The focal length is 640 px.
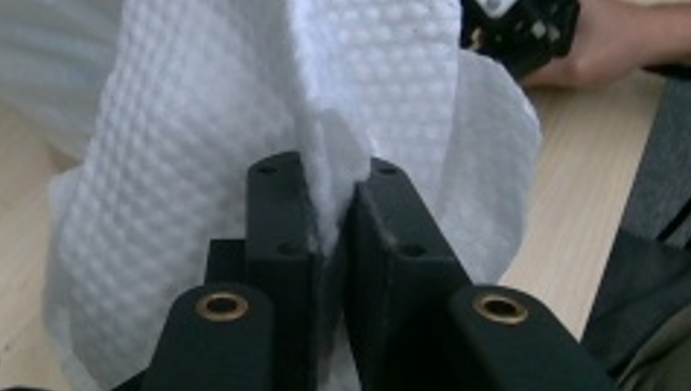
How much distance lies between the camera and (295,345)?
81mm

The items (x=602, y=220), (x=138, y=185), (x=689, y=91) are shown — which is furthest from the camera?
(x=689, y=91)

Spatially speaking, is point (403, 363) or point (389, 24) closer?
point (403, 363)

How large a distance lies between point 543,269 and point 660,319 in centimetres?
17.4

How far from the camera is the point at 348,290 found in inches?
3.88

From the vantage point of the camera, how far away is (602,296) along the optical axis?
1.750ft

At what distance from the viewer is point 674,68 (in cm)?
43.3

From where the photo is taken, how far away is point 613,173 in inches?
17.84

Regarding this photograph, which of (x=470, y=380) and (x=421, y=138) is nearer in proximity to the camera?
(x=470, y=380)

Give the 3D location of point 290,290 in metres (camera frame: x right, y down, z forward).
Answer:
(-0.007, 0.012, 0.079)

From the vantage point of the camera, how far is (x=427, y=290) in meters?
0.08

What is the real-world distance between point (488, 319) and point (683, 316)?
512 millimetres

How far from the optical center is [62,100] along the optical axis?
0.22 m

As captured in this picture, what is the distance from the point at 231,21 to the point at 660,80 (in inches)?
18.68

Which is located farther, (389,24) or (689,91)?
(689,91)

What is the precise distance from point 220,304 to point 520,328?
33mm

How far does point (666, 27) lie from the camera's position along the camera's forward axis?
16.20 inches

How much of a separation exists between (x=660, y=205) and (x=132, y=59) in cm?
135.0

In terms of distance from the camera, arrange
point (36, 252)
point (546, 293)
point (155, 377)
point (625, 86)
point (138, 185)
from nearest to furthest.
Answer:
1. point (155, 377)
2. point (138, 185)
3. point (36, 252)
4. point (546, 293)
5. point (625, 86)

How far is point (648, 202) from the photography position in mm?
1302

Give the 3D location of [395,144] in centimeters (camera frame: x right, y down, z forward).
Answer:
(0.9, -1.0, 12.9)

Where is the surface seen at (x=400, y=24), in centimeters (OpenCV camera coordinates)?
(1.0, -3.3, 12.2)

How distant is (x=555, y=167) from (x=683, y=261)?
198 millimetres
